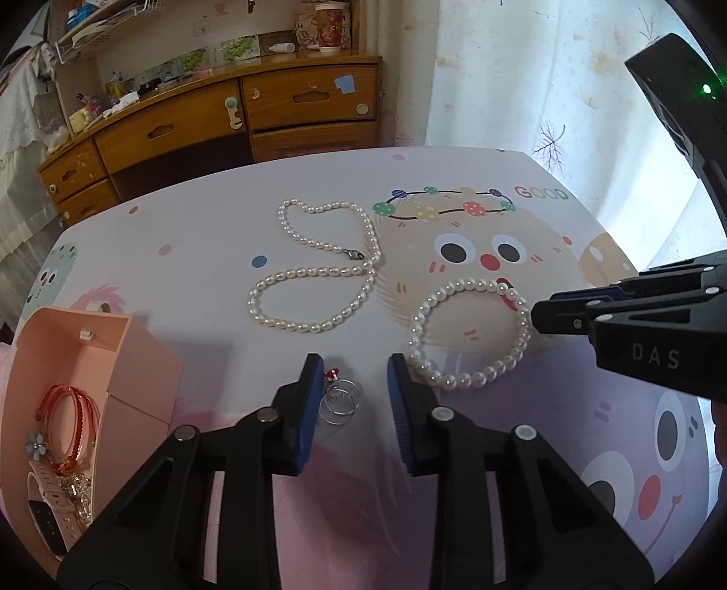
The scene depth at the white curtain @ (523, 76) is 0.253m.
The scene depth at pixel (308, 113) is 0.603m.
The scene depth at pixel (570, 432) is 0.102m.
The scene depth at pixel (323, 202) is 0.214m.
The scene depth at pixel (330, 81) is 0.545m.
The scene depth at pixel (126, 213) is 0.223m.
